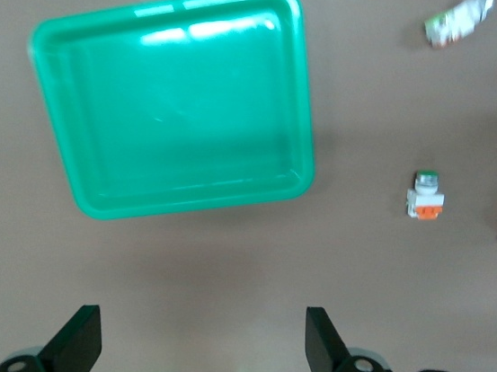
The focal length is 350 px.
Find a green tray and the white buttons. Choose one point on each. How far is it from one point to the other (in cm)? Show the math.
Green tray: pixel (55, 125), depth ≈ 45.2 cm
White buttons: pixel (427, 198), depth ≈ 47.0 cm
Gap across the image ≈ 50.5 cm
Depth gap = 47.0 − 45.2 = 1.8 cm
Distance = √(gap across the image² + depth gap²) = √(50.5² + 1.8²) = 50.5 cm
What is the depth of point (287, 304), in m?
0.563
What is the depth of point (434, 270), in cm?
53.1
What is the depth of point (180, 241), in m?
0.534
